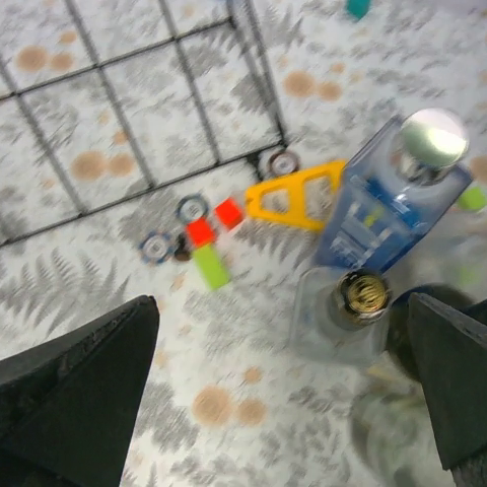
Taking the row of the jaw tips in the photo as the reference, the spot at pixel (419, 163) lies above it.
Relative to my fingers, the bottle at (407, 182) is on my right.
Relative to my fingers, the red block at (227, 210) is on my left.
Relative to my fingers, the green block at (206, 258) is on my left.
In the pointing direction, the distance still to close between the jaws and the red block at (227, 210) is 27 centimetres.
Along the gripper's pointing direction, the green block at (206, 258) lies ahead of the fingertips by 23 centimetres.
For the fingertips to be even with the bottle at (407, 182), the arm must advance 9 centimetres.
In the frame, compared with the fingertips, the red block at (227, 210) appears higher.
